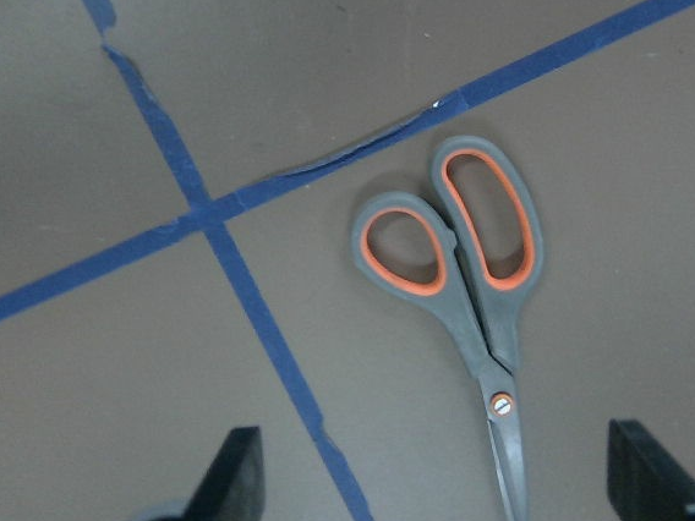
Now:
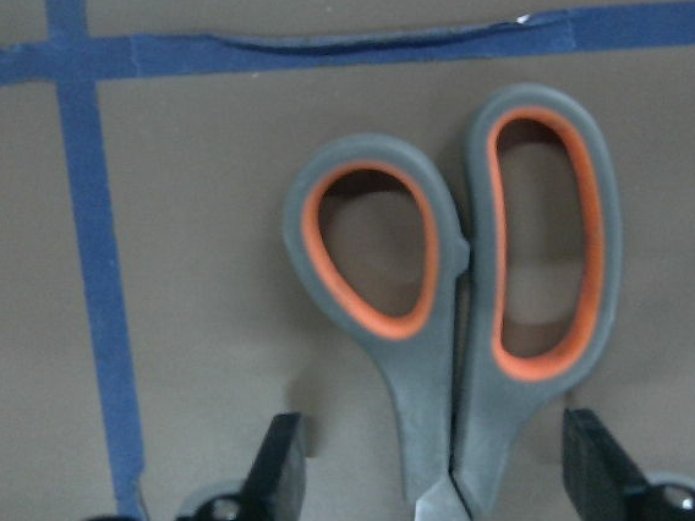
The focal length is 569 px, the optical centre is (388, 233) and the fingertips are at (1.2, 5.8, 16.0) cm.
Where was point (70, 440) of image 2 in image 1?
[278, 417]
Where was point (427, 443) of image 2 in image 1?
[472, 341]
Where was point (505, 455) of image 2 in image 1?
[515, 332]
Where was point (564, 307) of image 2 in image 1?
[516, 242]
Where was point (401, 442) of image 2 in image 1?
[457, 347]
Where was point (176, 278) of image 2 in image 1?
[303, 308]
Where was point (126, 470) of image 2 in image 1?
[313, 422]
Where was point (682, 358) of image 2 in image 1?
[590, 245]
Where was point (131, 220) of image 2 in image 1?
[268, 287]
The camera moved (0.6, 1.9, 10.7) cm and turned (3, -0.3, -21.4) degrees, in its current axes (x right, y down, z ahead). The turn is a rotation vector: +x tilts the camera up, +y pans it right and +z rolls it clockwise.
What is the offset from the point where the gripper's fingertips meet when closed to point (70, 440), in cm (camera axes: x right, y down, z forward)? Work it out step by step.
In image 1: (278, 417)
Lens distortion: small
Without the rotation = (278, 417) rotated by (-3, 0.3, 21.4) degrees = (213, 396)
Parallax in x = 213 − 70 = 143 px
Pixels from centre = 213 − 388 = -175 px
Depth = (focal length × move right − pixels from centre × move ahead) ÷ parallax = (569 × 0.6 − (-175) × 10.7) ÷ 143 = (341.4 − (-1872.5)) ÷ 143 = 2213.9 ÷ 143 = 15.5 cm
Right of the camera = (x − centre x) × depth ÷ focal length = (70 − 388) × 15.5 ÷ 569 = -8.7 cm
Down from the camera = (y − centre y) × depth ÷ focal length = (440 − 233) × 15.5 ÷ 569 = 5.6 cm
Offset = (right, down, depth) − fingertips = (-8.7, 5.6, 15.5) − (1.2, 5.8, 16.0) = (-9.9, -0.2, -0.5) cm
Between the fingers? no
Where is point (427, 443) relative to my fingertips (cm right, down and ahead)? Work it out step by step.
In image 1: (472, 341)
Lens distortion: small
Without the rotation = (472, 341) rotated by (-3, 0.3, 21.4) degrees = (425, 396)
Parallax in y = 396 − 443 = -47 px
Pixels from centre = 396 − 233 = 163 px
Depth = (focal length × move down − pixels from centre × move ahead) ÷ parallax = (569 × 1.9 − 163 × 10.7) ÷ (-47) = (1081.1 − 1744.1) ÷ (-47) = -663 ÷ (-47) = 14.1 cm
Right of the camera = (x − centre x) × depth ÷ focal length = (427 − 388) × 14.1 ÷ 569 = 1.0 cm
Down from the camera = (y − centre y) × depth ÷ focal length = (443 − 233) × 14.1 ÷ 569 = 5.2 cm
Offset = (right, down, depth) − fingertips = (1.0, 5.2, 14.1) − (1.2, 5.8, 16.0) = (-0.2, -0.6, -1.9) cm
Between the fingers? yes
